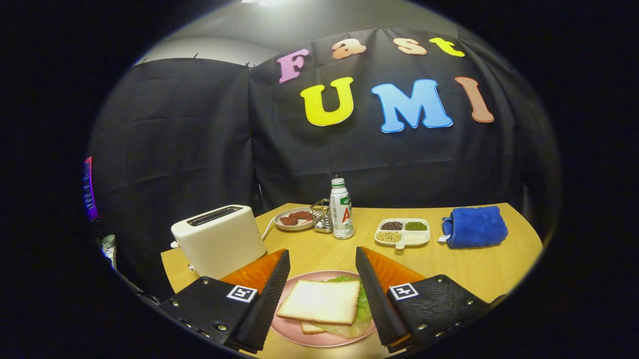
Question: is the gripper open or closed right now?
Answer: the gripper is open.

Question: Quick one: depth of the bottle located at (342, 210), in millimetres?
Answer: 463

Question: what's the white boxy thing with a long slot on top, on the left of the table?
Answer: a toaster

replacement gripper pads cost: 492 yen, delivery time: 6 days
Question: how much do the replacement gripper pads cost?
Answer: 492 yen

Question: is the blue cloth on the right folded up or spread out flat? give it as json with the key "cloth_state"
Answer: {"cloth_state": "folded up"}

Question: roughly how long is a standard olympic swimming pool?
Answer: an olympic swimming pool is 50 metres long.

